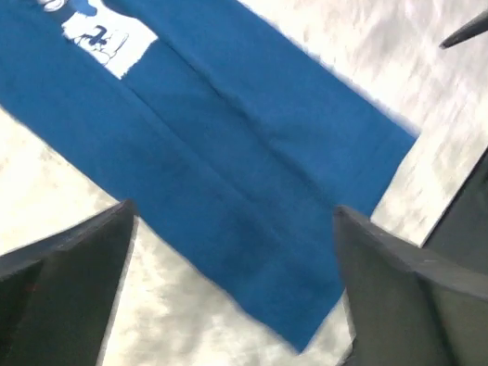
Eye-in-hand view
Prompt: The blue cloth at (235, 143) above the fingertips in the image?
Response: yes

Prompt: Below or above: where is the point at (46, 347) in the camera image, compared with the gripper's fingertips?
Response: below

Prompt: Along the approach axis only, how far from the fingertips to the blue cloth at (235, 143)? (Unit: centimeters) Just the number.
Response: 15.2

